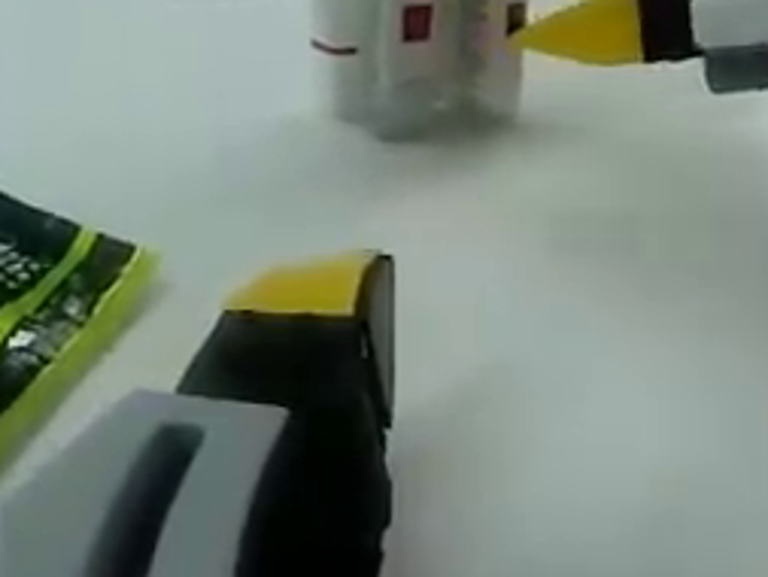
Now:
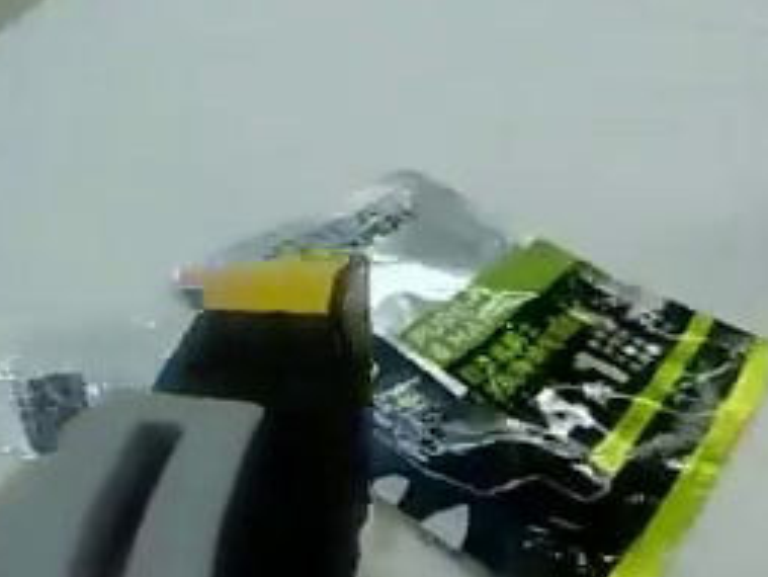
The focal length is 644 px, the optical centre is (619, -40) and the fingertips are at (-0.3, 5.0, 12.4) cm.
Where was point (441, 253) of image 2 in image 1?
out of view
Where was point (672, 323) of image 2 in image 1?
[61, 241]
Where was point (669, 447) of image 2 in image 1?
[30, 350]
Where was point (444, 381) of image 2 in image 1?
out of view
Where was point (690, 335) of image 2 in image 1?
[74, 251]
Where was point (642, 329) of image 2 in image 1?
[31, 249]
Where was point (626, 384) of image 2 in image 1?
out of view
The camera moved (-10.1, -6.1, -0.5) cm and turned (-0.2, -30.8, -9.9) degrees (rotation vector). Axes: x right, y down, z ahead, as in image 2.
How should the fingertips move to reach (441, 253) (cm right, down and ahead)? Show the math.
In image 1: out of view, so can't triangulate
Estimated depth ≈ 19.6 cm
Right of the camera ≈ -6.0 cm
Down from the camera ≈ 9.9 cm
From the fingertips = (right, down, depth) - fingertips = (-6.0, 9.9, 19.6) - (-0.3, 5.0, 12.4) = (-5.7, 4.9, 7.2) cm
Between the fingers? no
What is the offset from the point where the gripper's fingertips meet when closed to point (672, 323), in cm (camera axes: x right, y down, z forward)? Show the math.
In image 1: (61, 241)
Lens distortion: large, but it mostly cancels out here
Without the rotation = (61, 241) rotated by (0.2, 30.8, 9.9) degrees = (476, 120)
Disparity in y = 120 - 323 = -203 px
Pixels from centre = 120 - (-40) = 160 px
Depth = (focal length × move down - pixels from centre × move ahead) / disparity = (644 × (-6.1) - 160 × (-0.5)) / (-203) = (-3928.4 - (-80)) / (-203) = -3848.4 / (-203) = 19.0 cm
Right of the camera ≈ 1.8 cm
Down from the camera ≈ 12.1 cm
From the fingertips = (right, down, depth) - fingertips = (1.8, 12.1, 19.0) - (-0.3, 5.0, 12.4) = (2.1, 7.1, 6.6) cm
Between the fingers? no
